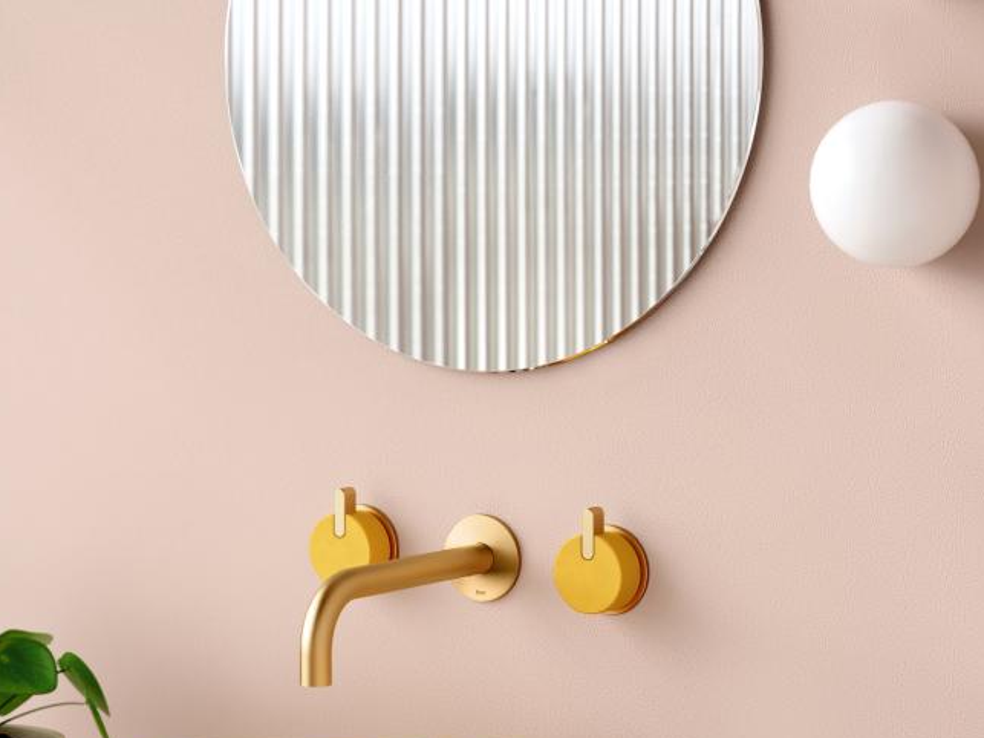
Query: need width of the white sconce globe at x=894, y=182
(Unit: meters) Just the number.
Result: 0.10
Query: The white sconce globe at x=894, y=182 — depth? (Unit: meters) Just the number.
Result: 2.14
